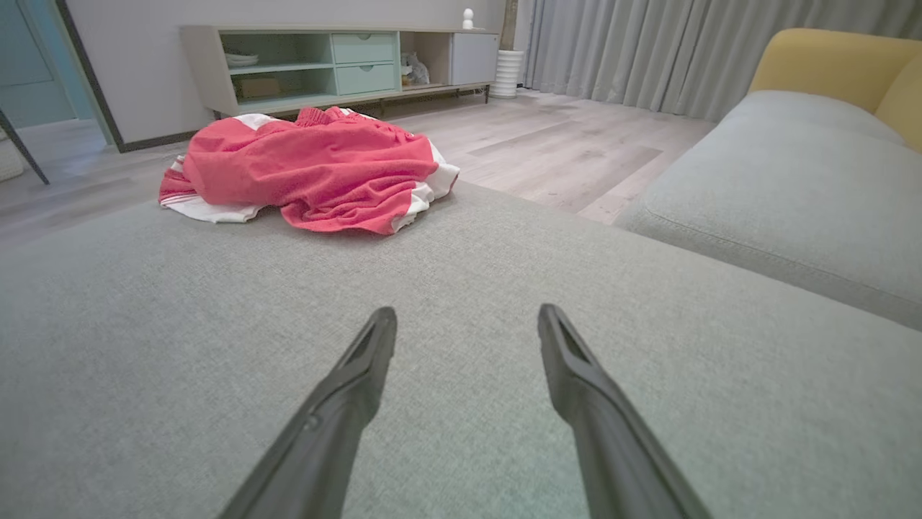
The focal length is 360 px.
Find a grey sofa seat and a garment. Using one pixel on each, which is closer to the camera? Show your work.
Grey sofa seat: at (789, 197), depth ≈ 48.4 cm
Garment: at (350, 174), depth ≈ 30.9 cm
Comparison: 30.9 < 48.4
Answer: garment
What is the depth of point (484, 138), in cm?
205.0
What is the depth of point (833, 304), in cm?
26.4
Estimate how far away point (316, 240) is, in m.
0.30
